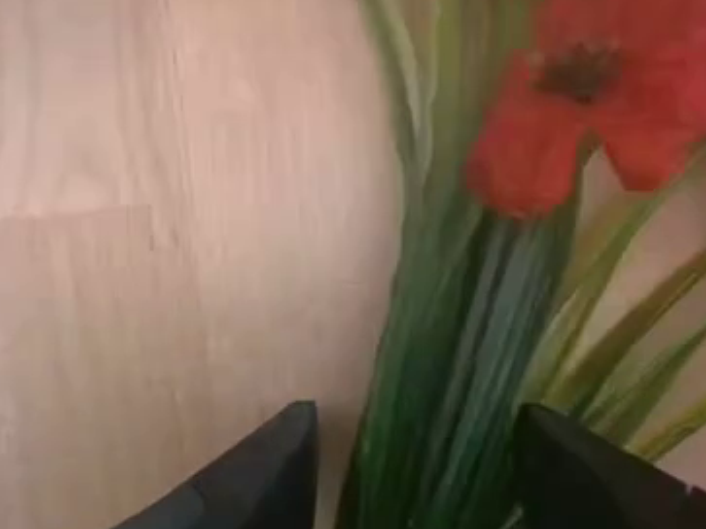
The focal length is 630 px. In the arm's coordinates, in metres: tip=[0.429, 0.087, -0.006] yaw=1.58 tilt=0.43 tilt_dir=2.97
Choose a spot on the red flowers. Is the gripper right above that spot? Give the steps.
Red flowers: pixel (475, 376)
Going straight down, the gripper lands at: (417, 440)
Gap right in the image ≈ 0.008 m
Gap up in the image ≈ 0.011 m
Image right, in the arm's axes = (cos(yaw), sin(yaw)) = (cos(1.58), sin(1.58)) = (-0.009, 1.000)
Image up, in the arm's axes = (-sin(yaw), cos(yaw)) = (-1.000, -0.009)
Move = gap right * image right + gap up * image up = 0.008 * (-0.009, 1.000) + 0.011 * (-1.000, -0.009) = (-0.011, 0.008) m
New position = tip + move = (0.429, 0.087) + (-0.011, 0.008) = (0.418, 0.095) m
Length of the move = sqrt((-0.011)^2 + 0.008^2) = 0.014 m
Lined up (within 0.02 m)? 0.014 < 0.02, so yes
